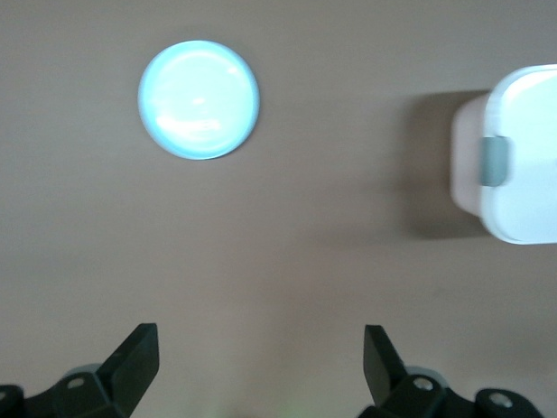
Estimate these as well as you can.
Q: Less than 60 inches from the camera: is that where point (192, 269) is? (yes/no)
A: Yes
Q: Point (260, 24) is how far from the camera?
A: 22.3 inches
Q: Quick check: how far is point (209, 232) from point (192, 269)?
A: 3.0 inches
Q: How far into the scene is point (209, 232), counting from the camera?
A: 24.6 inches
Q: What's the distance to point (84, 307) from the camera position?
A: 25.3 inches
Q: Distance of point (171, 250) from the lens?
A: 24.7 inches
